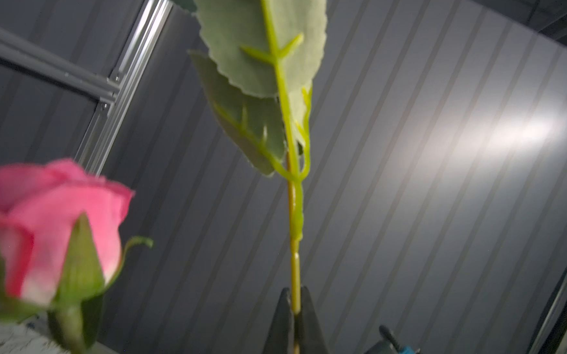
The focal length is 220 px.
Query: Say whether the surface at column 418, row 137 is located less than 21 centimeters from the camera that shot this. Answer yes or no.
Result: No.
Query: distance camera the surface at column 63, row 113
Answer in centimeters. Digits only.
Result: 42
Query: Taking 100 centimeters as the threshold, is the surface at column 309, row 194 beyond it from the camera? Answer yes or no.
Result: No.
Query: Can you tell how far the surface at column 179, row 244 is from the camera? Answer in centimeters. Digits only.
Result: 49
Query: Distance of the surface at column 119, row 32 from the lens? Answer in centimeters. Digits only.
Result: 44
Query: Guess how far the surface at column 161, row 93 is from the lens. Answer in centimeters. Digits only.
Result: 49
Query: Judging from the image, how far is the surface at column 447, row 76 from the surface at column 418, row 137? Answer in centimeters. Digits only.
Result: 13
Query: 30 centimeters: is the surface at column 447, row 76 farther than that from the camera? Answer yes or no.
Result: Yes.
